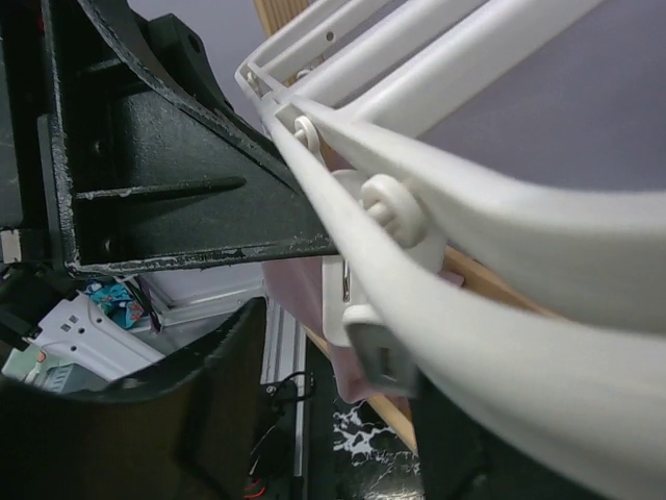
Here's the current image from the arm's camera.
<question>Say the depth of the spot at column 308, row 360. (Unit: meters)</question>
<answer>0.610</answer>
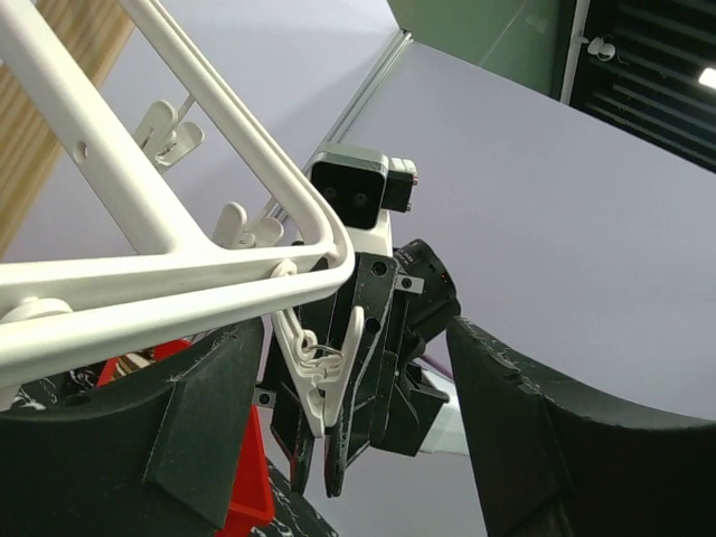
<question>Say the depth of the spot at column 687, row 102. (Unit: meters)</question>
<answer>2.366</answer>
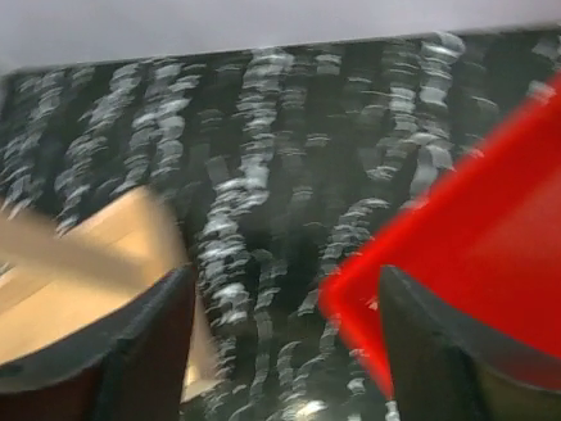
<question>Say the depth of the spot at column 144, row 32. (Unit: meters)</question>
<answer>0.680</answer>
